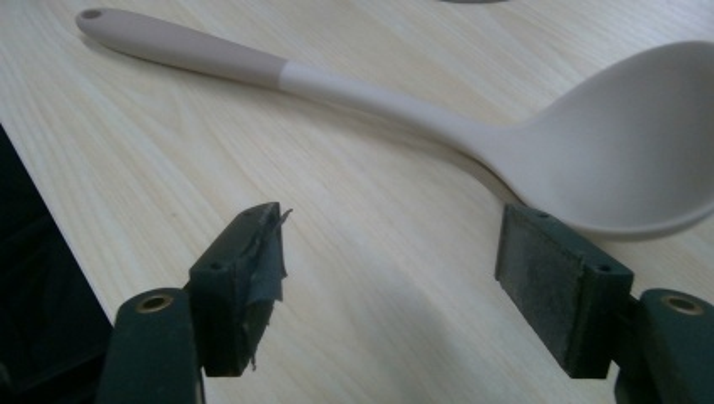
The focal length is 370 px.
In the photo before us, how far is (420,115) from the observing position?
17.2cm

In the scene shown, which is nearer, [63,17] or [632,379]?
[632,379]

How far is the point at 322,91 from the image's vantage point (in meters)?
0.18

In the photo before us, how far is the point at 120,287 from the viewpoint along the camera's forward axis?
0.468ft

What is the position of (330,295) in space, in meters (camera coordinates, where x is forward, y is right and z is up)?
(0.143, -0.010, -0.037)

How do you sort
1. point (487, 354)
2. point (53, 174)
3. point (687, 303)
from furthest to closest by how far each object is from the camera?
point (53, 174), point (487, 354), point (687, 303)

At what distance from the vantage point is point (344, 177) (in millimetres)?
168

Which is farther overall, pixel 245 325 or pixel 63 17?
pixel 63 17

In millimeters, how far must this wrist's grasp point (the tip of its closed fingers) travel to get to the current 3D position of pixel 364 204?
50

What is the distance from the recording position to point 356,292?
0.473 feet

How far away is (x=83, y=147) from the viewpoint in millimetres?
172

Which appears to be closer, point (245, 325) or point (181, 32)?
point (245, 325)

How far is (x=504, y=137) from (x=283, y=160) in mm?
105

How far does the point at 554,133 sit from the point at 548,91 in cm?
3.9

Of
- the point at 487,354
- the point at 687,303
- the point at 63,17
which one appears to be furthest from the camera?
the point at 63,17

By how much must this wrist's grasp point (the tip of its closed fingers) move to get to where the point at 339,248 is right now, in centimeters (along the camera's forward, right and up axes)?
(4.0, -1.6, -1.3)

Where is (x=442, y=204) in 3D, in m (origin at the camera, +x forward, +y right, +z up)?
(0.163, 0.038, -0.001)

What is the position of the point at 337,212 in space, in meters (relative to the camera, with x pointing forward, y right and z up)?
(0.160, -0.008, -0.005)

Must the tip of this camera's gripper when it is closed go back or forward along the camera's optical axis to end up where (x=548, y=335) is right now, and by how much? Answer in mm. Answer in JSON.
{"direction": "back", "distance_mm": 32}

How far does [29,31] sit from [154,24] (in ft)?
0.27

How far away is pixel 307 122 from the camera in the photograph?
182 mm

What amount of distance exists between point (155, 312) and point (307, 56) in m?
0.17

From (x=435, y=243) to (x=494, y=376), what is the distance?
0.05 metres

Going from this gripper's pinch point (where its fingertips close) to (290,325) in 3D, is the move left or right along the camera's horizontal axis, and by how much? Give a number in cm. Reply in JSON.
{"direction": "left", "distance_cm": 3.4}

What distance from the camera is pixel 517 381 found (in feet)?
0.43

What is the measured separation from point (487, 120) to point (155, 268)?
16.7 cm

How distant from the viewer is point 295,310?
14.0cm
